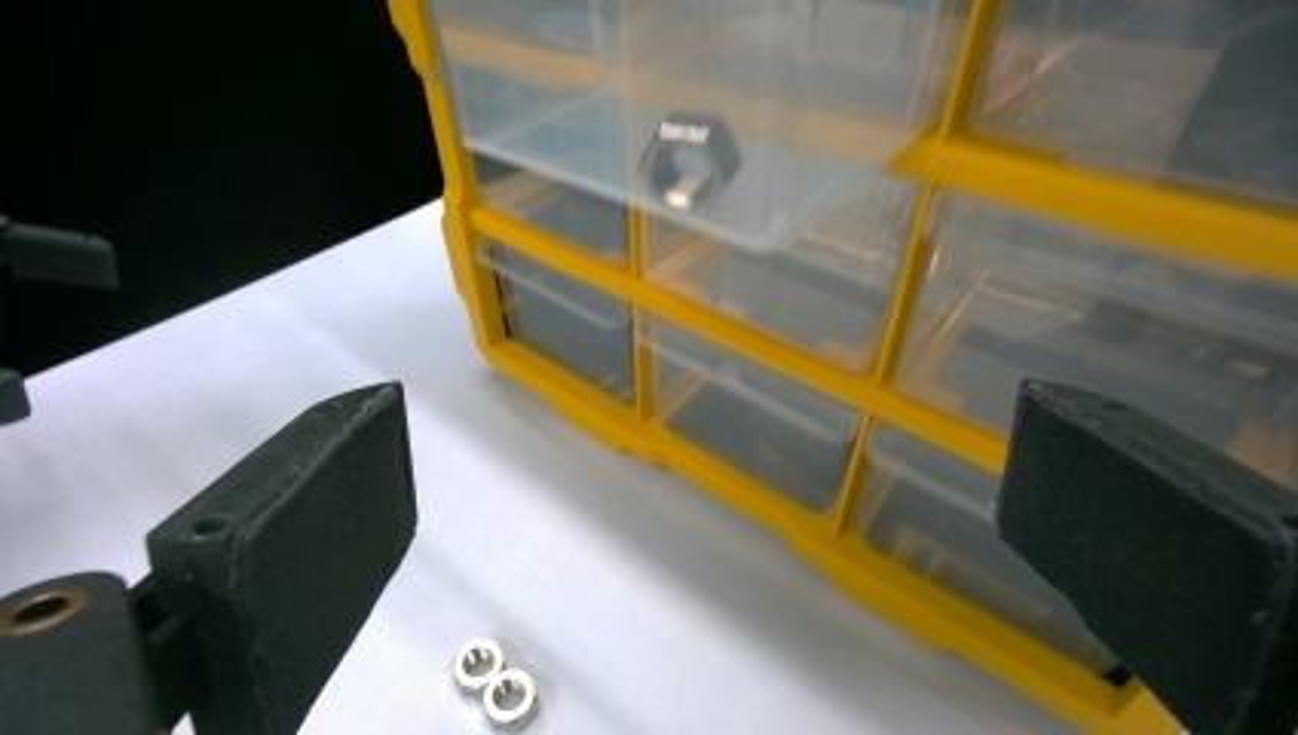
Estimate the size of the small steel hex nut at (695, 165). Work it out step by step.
Real size ≈ 2.0 cm
Edges: (656, 127), (717, 187)
Size in the image = √((717 − 656)² + (187 − 127)²) = 86 px
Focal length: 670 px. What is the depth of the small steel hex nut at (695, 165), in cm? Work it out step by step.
Depth = focal length × real size ÷ size in the image = 670 × 2.0 ÷ 86 = 15.6 cm
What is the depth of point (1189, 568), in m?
0.068
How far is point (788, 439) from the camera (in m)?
0.307
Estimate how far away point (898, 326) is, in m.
0.232
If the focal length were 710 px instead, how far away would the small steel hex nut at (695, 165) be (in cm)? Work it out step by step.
Depth = focal length × real size ÷ size in the image = 710 × 2.0 ÷ 86 = 16.5 cm
